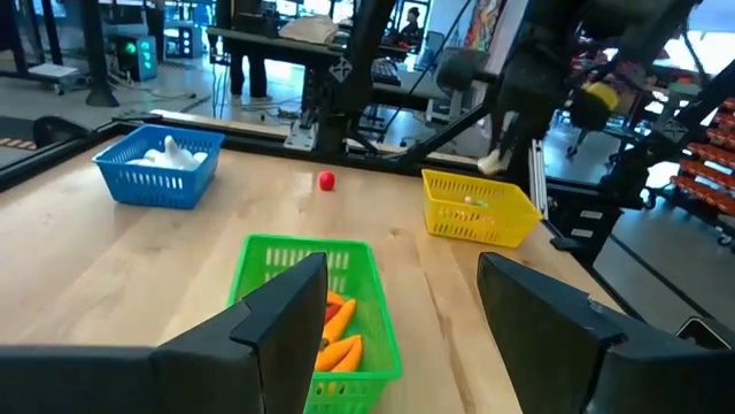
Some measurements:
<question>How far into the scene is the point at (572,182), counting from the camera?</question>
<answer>About 76.6cm from the camera.</answer>
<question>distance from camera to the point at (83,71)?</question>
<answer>Maybe 355.6cm.</answer>
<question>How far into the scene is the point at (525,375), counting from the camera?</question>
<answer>Maybe 8.5cm.</answer>
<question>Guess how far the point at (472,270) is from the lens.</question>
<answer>44.8cm.</answer>
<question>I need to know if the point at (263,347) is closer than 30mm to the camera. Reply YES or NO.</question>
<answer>NO.</answer>
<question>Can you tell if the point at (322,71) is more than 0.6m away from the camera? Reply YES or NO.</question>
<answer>YES.</answer>
